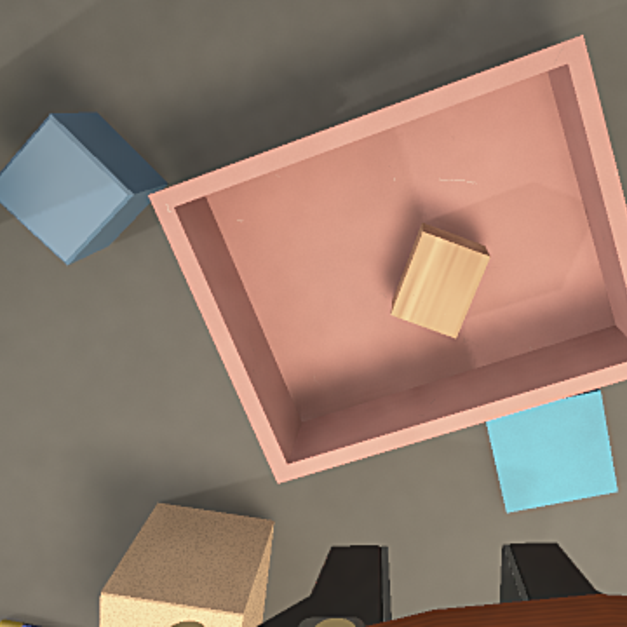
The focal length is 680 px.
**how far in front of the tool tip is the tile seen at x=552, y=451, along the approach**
Approximately 9.2 inches.

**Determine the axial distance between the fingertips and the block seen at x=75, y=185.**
Approximately 8.0 inches.

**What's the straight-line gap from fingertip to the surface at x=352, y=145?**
The surface at x=352, y=145 is 9.6 inches away.

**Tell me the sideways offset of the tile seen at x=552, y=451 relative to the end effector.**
Should be 3.2 inches to the right.

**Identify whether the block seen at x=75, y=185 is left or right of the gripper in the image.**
Left, no doubt.

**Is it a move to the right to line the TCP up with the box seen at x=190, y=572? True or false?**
false

